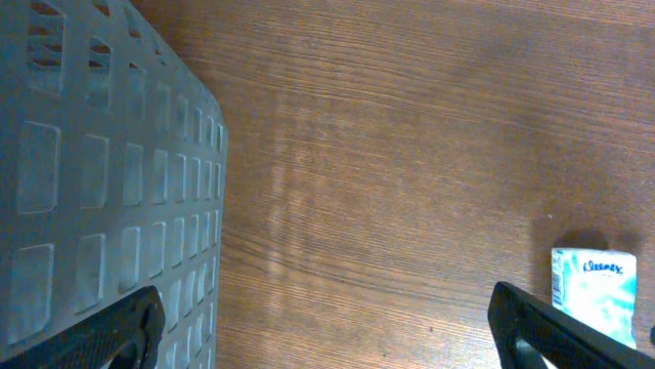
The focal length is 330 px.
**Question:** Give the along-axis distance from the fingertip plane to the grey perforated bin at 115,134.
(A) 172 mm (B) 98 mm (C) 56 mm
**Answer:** C

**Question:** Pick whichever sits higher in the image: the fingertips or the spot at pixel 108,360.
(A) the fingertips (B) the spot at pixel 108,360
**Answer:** A

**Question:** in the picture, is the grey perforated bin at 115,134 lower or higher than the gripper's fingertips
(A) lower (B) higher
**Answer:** B

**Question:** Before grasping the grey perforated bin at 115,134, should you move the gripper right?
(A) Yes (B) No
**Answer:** B

